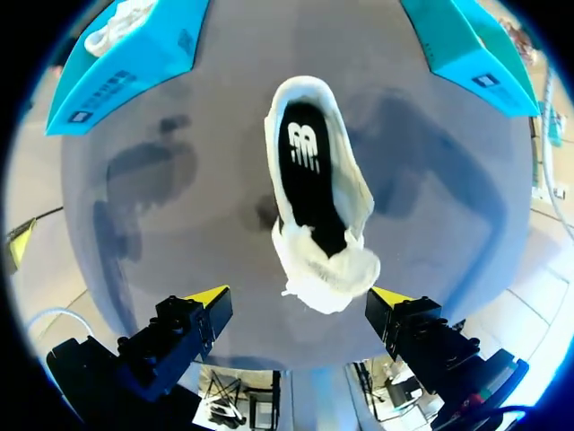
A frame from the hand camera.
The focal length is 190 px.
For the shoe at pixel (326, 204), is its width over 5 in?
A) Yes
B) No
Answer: B
